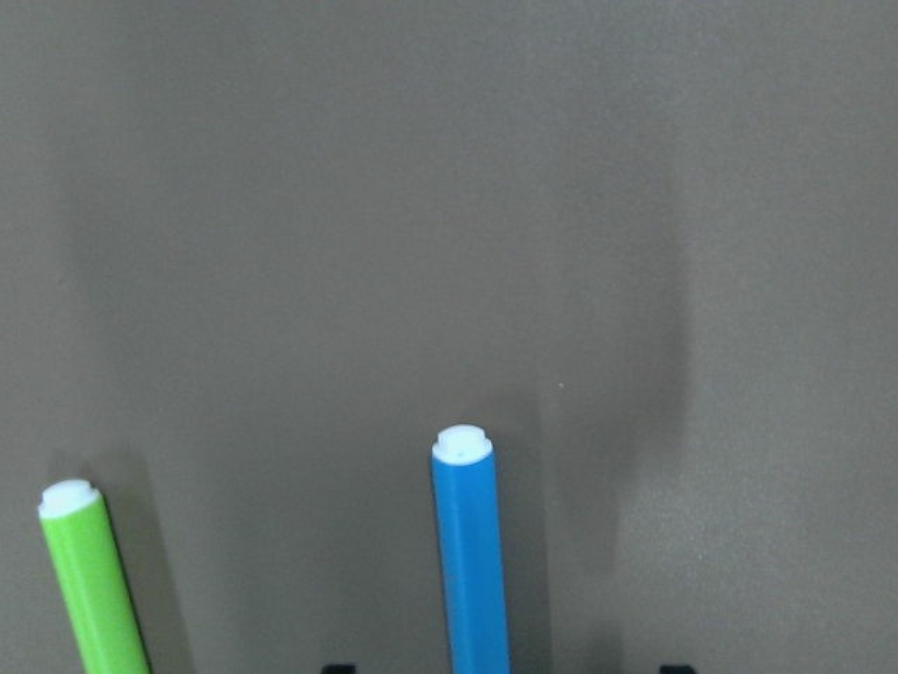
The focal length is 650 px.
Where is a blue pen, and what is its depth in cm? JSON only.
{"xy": [463, 450], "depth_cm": 16.4}
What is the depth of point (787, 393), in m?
0.17
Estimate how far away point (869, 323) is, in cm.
16.0
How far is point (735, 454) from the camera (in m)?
0.17
